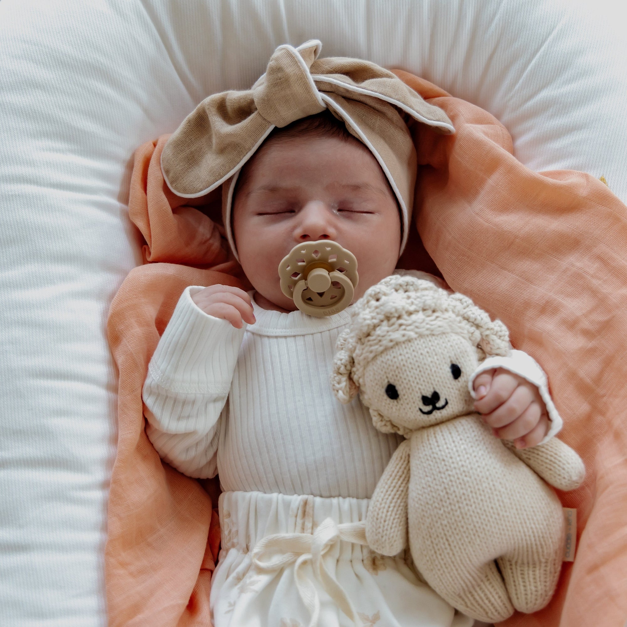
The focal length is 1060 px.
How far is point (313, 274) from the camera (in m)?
0.56
